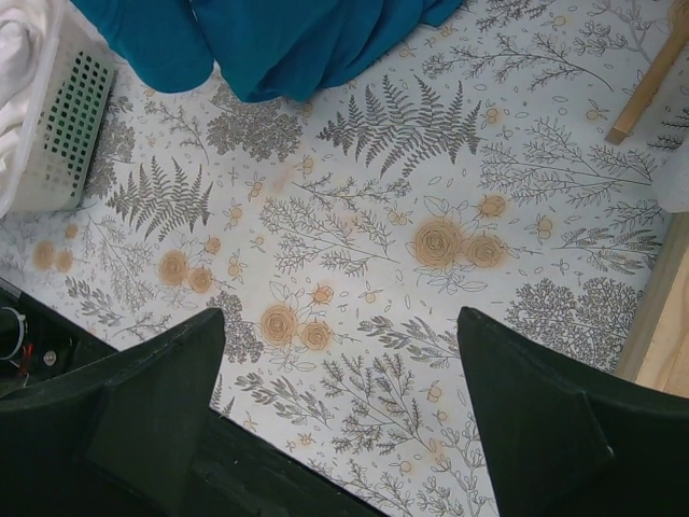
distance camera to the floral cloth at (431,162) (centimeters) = 38.4
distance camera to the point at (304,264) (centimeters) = 41.5
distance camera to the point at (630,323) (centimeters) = 31.7
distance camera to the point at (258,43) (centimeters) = 29.6
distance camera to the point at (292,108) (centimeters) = 44.0
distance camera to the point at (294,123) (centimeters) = 43.7
